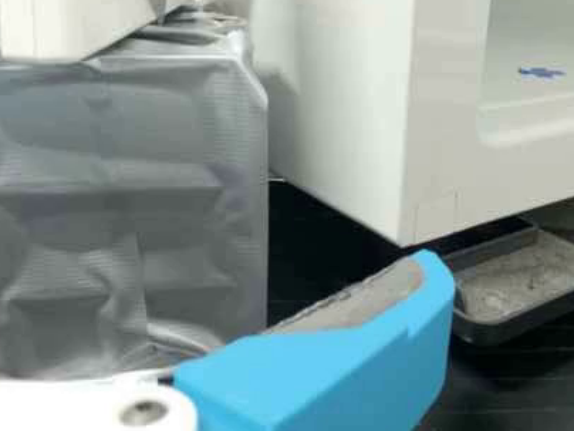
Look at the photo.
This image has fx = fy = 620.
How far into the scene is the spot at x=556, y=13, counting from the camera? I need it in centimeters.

45.4 centimeters

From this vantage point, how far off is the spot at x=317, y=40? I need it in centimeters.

22.4 centimeters

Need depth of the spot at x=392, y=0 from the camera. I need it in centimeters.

18.4 centimeters

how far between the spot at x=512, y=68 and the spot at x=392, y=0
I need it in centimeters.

17.9 centimeters

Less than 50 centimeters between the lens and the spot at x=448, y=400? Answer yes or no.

Yes

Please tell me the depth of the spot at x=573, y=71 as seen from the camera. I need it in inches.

13.0 inches

